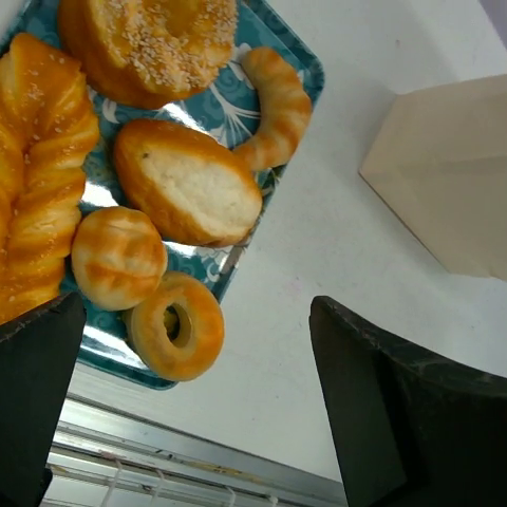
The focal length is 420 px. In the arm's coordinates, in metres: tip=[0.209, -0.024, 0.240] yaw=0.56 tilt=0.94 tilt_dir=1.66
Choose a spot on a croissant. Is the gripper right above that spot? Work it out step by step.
Croissant: at (4, 211)
Going straight down, the gripper lands at: (73, 263)
Error right in the picture ≈ -0.044 m
Error up in the picture ≈ 0.037 m
Picture right, in the arm's axes = (cos(yaw), sin(yaw)) = (cos(0.56), sin(0.56)) = (0.847, 0.531)
Picture up, in the arm's axes = (-sin(yaw), cos(yaw)) = (-0.531, 0.847)
Move = error right * picture right + error up * picture up = -0.044 * (0.847, 0.531) + 0.037 * (-0.531, 0.847) = (-0.057, 0.008) m
Target = tip + move = (0.209, -0.024) + (-0.057, 0.008) = (0.152, -0.016) m
Length of the move = sqrt((-0.057)^2 + 0.008^2) = 0.058 m
Lined up (within 0.02 m)? 0.058 >= 0.02, so no
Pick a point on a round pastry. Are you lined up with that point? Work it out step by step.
Round pastry: at (119, 259)
Going straight down, the gripper lands at: (73, 263)
Error right in the picture ≈ 0.030 m
Error up in the picture ≈ 0.003 m
Picture right, in the arm's axes = (cos(yaw), sin(yaw)) = (cos(0.56), sin(0.56)) = (0.847, 0.531)
Picture up, in the arm's axes = (-sin(yaw), cos(yaw)) = (-0.531, 0.847)
Move = error right * picture right + error up * picture up = 0.030 * (0.847, 0.531) + 0.003 * (-0.531, 0.847) = (0.024, 0.018) m
Target = tip + move = (0.209, -0.024) + (0.024, 0.018) = (0.233, -0.006) m
Length of the move = sqrt(0.024^2 + 0.018^2) = 0.030 m
Lined up (within 0.02 m)? 0.030 >= 0.02, so no
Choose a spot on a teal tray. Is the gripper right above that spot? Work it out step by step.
Teal tray: at (223, 111)
Going straight down, the gripper lands at: (73, 263)
Error right in the picture ≈ 0.153 m
Error up in the picture ≈ 0.138 m
Picture right, in the arm's axes = (cos(yaw), sin(yaw)) = (cos(0.56), sin(0.56)) = (0.847, 0.531)
Picture up, in the arm's axes = (-sin(yaw), cos(yaw)) = (-0.531, 0.847)
Move = error right * picture right + error up * picture up = 0.153 * (0.847, 0.531) + 0.138 * (-0.531, 0.847) = (0.056, 0.198) m
Target = tip + move = (0.209, -0.024) + (0.056, 0.198) = (0.265, 0.174) m
Length of the move = sqrt(0.056^2 + 0.198^2) = 0.206 m
Lined up (within 0.02 m)? 0.206 >= 0.02, so no
